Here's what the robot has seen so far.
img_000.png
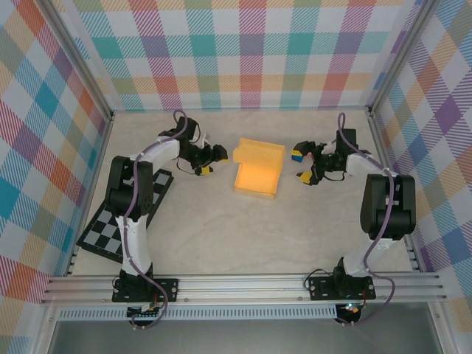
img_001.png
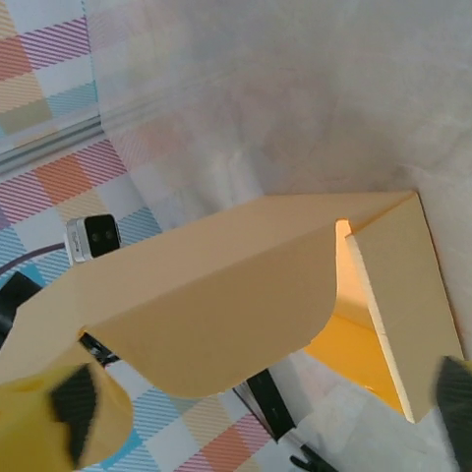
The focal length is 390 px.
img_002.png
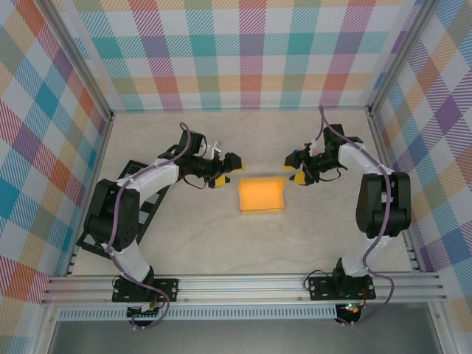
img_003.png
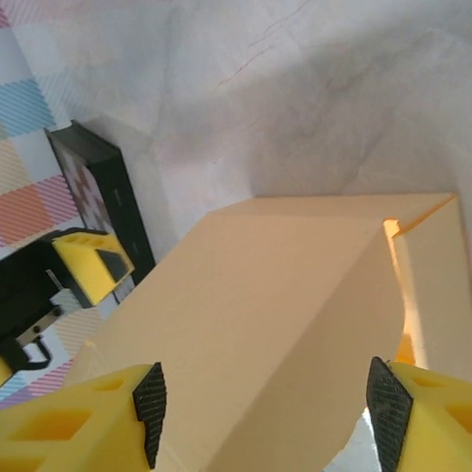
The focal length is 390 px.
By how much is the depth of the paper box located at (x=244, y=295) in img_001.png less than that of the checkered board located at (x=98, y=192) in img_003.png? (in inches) 12.8 inches.
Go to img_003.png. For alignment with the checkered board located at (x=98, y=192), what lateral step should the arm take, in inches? 7.8 inches to the left.
